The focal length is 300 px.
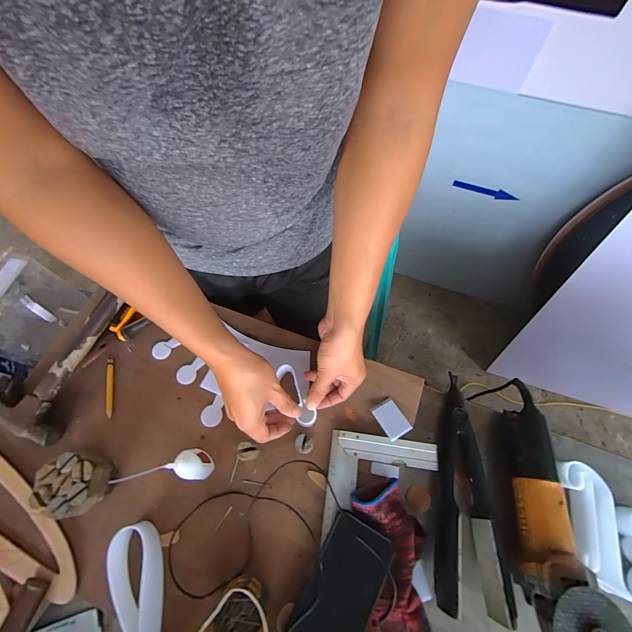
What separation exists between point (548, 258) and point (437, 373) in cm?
57.3

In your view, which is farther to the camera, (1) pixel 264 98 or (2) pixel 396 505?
(2) pixel 396 505

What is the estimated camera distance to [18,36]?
168mm

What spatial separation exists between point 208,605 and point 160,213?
469mm

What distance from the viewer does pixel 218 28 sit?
181 millimetres

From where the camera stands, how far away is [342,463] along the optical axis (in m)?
0.433

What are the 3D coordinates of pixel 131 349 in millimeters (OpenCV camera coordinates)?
(-309, 56, 508)

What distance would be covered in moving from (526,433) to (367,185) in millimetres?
411

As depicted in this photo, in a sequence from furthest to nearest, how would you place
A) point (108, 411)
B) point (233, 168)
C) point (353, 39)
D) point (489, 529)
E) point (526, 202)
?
point (526, 202), point (108, 411), point (489, 529), point (233, 168), point (353, 39)

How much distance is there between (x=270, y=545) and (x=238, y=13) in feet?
1.715

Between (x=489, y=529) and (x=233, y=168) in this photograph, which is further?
(x=489, y=529)

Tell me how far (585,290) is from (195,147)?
1.536 meters

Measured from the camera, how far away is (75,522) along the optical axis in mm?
401

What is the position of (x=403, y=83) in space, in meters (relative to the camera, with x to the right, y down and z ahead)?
(0.072, -0.192, 0.251)

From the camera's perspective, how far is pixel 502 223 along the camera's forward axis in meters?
1.190

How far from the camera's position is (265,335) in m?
0.519

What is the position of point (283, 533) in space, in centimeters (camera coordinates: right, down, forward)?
(-4.3, 28.9, 40.2)

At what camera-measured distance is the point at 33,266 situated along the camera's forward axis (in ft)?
1.816

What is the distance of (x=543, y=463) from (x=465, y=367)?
93.3 centimetres

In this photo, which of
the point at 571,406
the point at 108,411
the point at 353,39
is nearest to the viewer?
the point at 353,39

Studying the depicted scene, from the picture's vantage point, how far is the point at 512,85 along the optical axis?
32.50 inches

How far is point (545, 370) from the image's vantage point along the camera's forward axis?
1.354m

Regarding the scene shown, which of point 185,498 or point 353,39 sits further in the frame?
point 185,498
